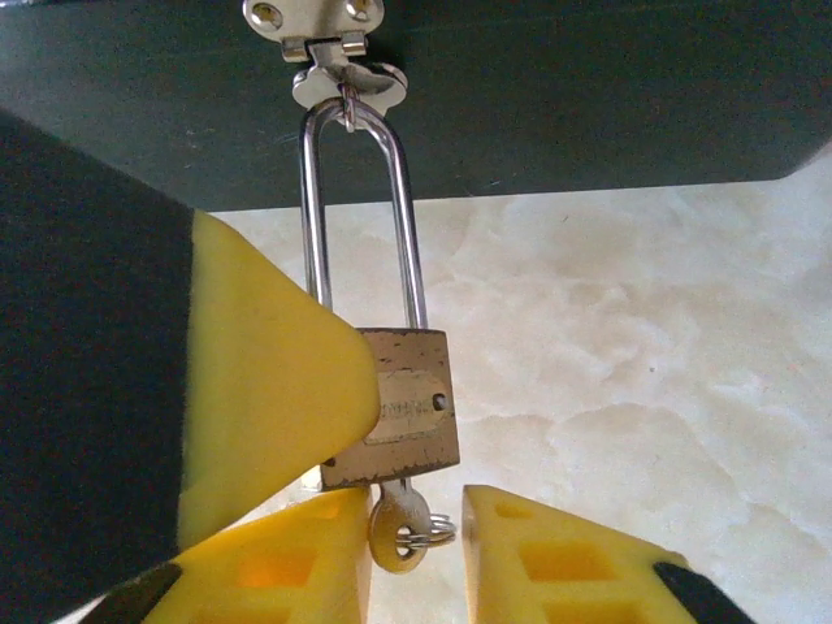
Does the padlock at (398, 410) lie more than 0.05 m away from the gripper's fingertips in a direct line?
No.
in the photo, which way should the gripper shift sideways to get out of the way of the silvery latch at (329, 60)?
Right.
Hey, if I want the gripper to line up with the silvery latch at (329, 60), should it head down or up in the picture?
Up.
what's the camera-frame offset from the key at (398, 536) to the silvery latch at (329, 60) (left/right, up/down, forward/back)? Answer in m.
Left 0.012 m, then up 0.085 m, then forward 0.001 m.
